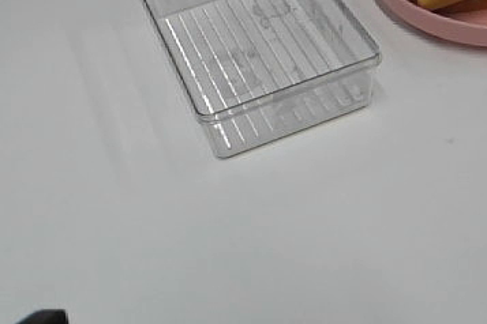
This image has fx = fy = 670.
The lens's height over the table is 35.5 centimeters.
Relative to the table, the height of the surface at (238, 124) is 2.7 centimeters.
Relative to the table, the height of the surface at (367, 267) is 0.0 centimeters.
